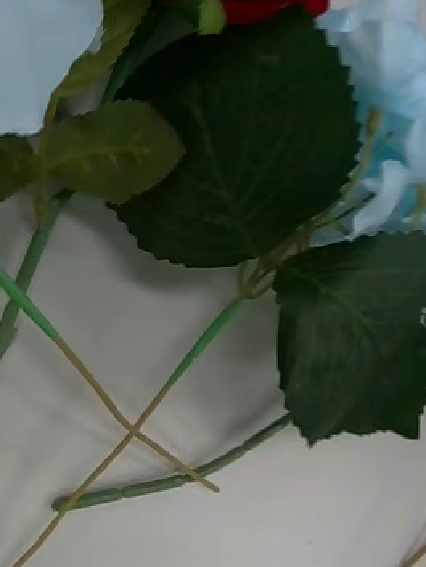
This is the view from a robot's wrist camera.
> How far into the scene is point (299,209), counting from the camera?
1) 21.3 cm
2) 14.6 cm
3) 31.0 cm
1)
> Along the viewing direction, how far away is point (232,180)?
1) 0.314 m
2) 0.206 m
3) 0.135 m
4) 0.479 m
2)
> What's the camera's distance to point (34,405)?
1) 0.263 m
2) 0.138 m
1)
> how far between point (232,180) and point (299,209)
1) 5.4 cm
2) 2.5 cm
2)
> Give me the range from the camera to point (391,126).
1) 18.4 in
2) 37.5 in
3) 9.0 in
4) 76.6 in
3)
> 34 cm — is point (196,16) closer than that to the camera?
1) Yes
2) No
1)
